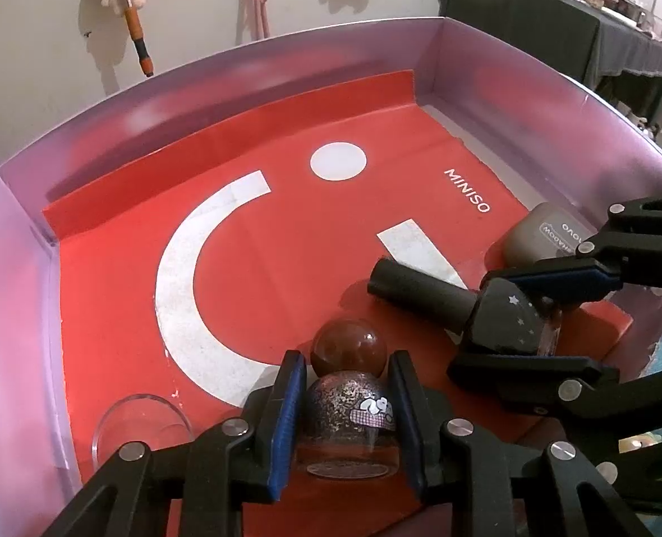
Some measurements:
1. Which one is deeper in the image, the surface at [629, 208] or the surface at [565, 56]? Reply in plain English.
Of the surface at [565, 56] and the surface at [629, 208], the one with the larger depth is the surface at [565, 56].
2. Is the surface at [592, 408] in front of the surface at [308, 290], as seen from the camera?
yes
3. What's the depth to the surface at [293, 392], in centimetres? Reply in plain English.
In this image, the depth of the surface at [293, 392] is roughly 9.4 centimeters.
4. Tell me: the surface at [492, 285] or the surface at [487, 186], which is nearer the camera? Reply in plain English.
Looking at the surface at [492, 285] and the surface at [487, 186], the camera sits closer to the surface at [492, 285].
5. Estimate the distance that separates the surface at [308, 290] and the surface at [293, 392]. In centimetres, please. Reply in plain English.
The surface at [308, 290] and the surface at [293, 392] sit about 6.1 centimeters from each other.
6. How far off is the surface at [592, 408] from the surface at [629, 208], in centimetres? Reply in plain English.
The distance of the surface at [629, 208] from the surface at [592, 408] is about 9.1 centimeters.
